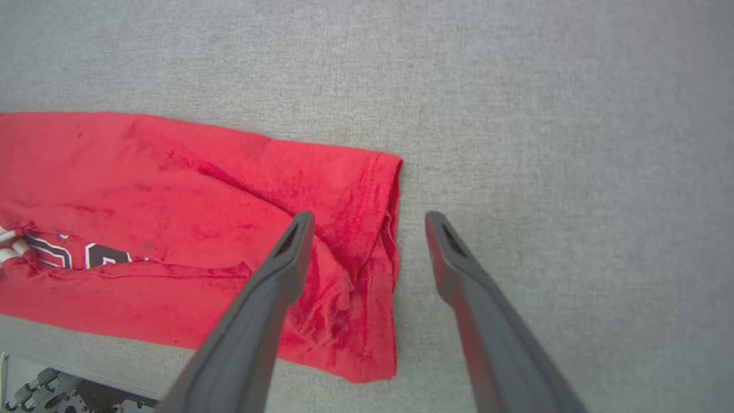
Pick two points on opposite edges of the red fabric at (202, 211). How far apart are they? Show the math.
Real span ≈ 14.5 cm
Opposite edges: (181, 346), (216, 127)
Span in pixels = √((216 - 181)² + (346 - 127)²) = 222 px
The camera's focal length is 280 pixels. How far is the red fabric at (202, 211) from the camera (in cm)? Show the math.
Distance from the camera = focal length × real span / span in pixels = 280 × 14.5 / 222 = 18.3 cm
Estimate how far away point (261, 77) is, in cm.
19.8
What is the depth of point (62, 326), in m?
0.192
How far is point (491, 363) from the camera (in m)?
0.061
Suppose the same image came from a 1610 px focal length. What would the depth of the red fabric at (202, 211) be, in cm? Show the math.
Distance from the camera = focal length × real span / span in pixels = 1610 × 14.5 / 222 = 105.2 cm
